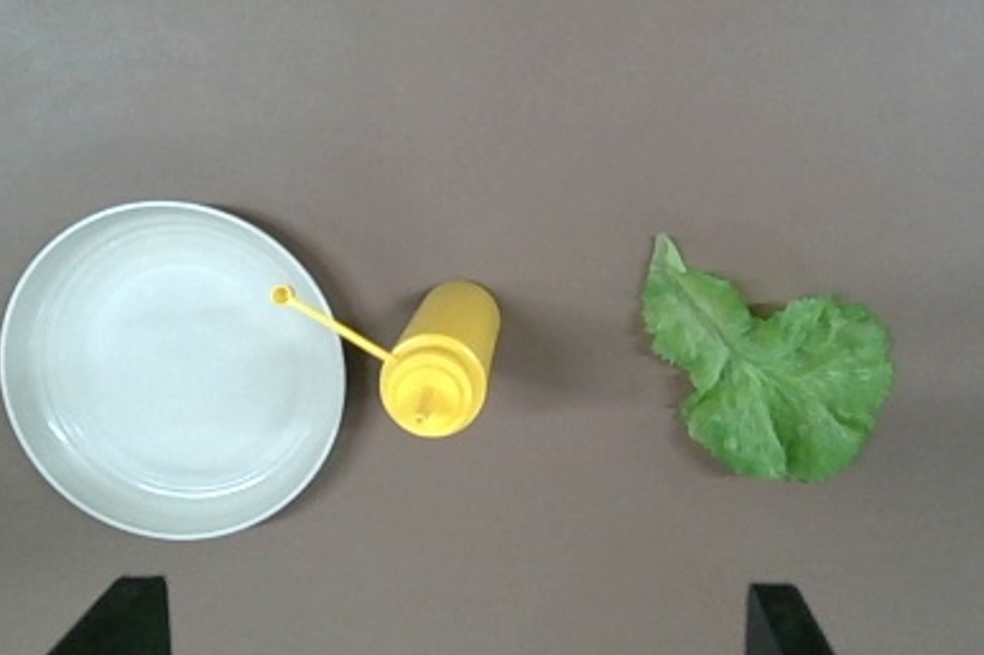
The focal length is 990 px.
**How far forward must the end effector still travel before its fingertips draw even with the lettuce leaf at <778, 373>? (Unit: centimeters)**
39.3 cm along the approach axis.

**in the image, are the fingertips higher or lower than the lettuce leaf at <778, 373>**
In the image, the fingertips appear lower than the lettuce leaf at <778, 373>.

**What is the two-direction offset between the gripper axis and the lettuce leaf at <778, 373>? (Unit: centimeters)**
You'd move 15.5 cm to the right and 5.7 cm down.

